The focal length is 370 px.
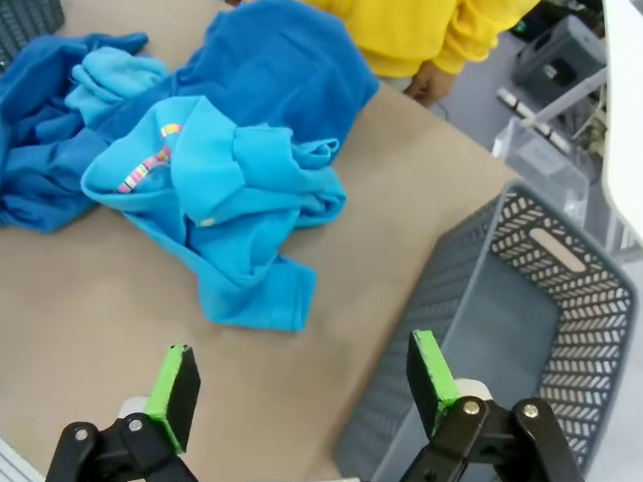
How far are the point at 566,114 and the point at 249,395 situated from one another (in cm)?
226.9

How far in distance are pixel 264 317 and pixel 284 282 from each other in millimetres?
36

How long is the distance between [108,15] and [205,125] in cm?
31.1

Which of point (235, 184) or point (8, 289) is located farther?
point (8, 289)

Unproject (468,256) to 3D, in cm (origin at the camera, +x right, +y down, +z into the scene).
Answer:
(12.2, 1.2, 29.7)

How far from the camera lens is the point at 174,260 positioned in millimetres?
342

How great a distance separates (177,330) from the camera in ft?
1.071

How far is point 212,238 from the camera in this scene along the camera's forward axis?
0.287m

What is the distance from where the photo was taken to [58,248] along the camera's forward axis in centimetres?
31.9

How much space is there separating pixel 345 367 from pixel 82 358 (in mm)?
260

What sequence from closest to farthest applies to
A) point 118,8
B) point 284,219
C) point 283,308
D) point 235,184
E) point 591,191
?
1. point 235,184
2. point 284,219
3. point 283,308
4. point 118,8
5. point 591,191

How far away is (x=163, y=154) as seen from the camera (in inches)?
11.19

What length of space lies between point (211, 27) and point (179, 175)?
19.2cm

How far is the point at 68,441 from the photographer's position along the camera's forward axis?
72 millimetres

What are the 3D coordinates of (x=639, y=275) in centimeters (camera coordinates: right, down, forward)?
(155.7, 15.2, 135.7)

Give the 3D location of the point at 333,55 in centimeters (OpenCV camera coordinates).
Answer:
(1.2, -18.1, 33.5)

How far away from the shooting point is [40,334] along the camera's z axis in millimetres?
294

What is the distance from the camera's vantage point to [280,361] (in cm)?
33.9

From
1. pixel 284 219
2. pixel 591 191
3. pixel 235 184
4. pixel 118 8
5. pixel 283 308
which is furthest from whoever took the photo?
pixel 591 191

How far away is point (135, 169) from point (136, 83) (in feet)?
0.352

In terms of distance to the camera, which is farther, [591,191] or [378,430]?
[591,191]

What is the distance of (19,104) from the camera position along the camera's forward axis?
10.79 inches

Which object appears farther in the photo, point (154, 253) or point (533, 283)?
point (533, 283)
